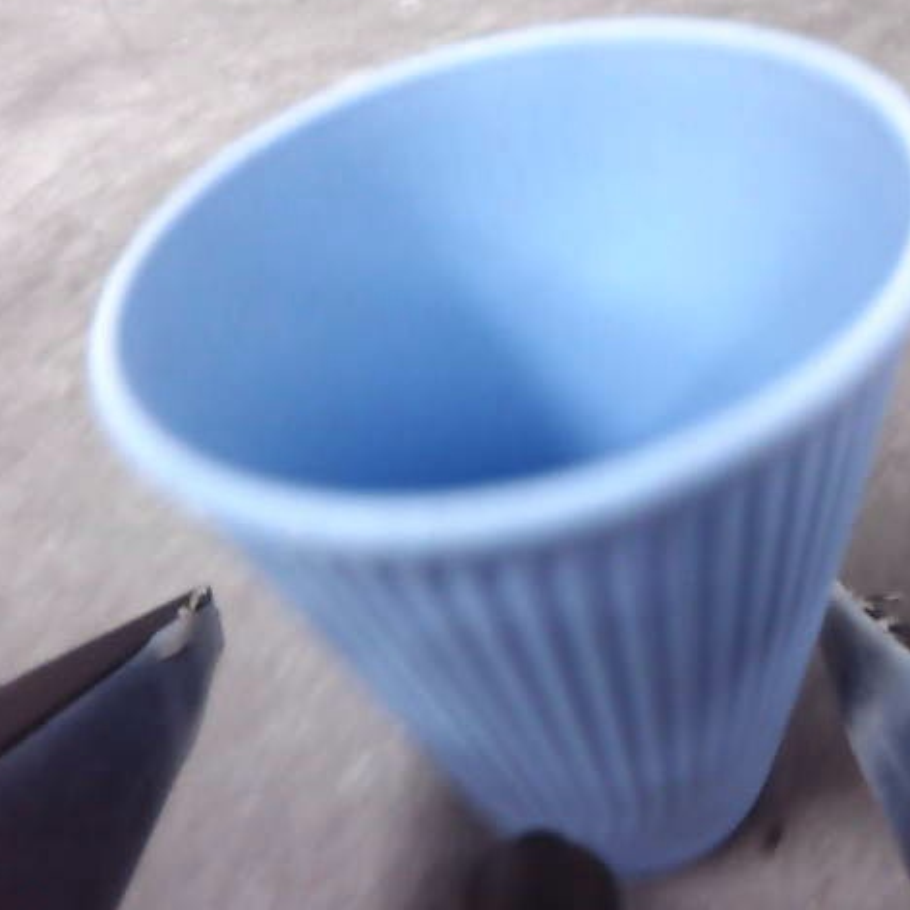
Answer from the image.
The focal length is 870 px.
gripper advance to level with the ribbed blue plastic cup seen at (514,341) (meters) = 0.015
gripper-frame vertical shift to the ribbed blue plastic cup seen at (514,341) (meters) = 0.039 up
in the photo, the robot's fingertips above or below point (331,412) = below
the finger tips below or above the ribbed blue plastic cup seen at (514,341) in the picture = below
